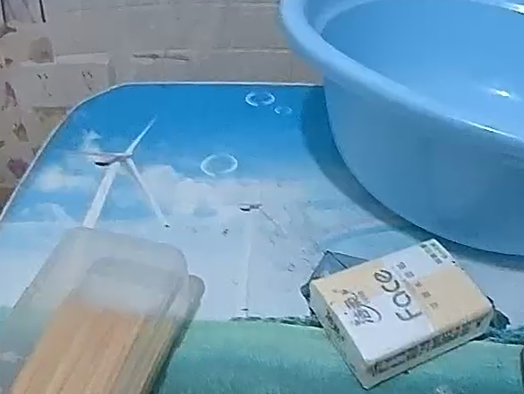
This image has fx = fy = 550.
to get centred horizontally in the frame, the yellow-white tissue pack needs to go left.
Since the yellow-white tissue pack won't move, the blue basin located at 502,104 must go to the left in the image to meet it.
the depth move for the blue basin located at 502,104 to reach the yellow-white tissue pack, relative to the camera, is closer
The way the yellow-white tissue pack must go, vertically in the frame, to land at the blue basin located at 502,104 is up.
